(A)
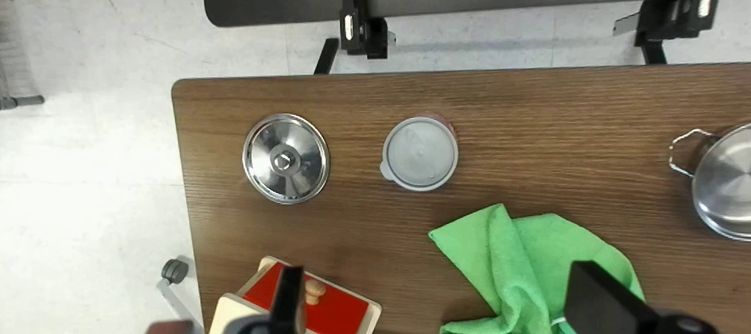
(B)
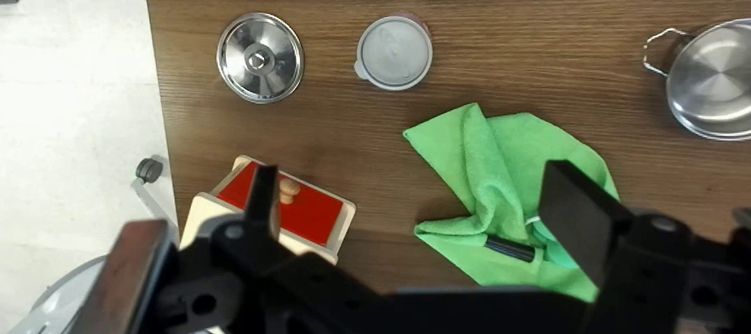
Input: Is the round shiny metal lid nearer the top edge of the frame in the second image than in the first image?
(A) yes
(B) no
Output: A
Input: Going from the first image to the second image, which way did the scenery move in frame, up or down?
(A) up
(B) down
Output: A
